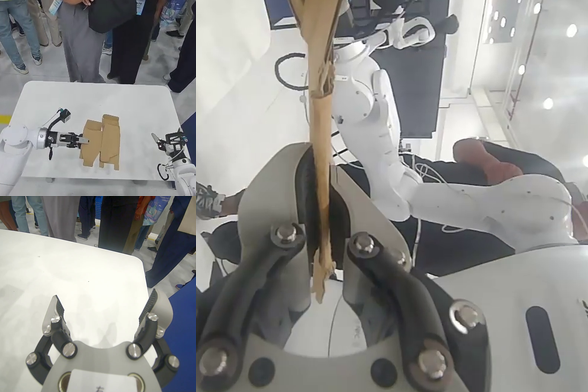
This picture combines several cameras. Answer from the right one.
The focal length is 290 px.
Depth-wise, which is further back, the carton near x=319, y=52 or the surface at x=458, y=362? the carton near x=319, y=52
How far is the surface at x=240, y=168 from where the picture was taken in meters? 1.6 metres
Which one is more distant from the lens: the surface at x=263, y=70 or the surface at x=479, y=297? the surface at x=263, y=70
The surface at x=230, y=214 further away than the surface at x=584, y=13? no
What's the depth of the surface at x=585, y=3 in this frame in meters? 5.0 metres
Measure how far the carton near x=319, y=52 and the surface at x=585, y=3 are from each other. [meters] 6.6 metres
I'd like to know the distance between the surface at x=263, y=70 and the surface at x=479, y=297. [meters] 1.9 metres
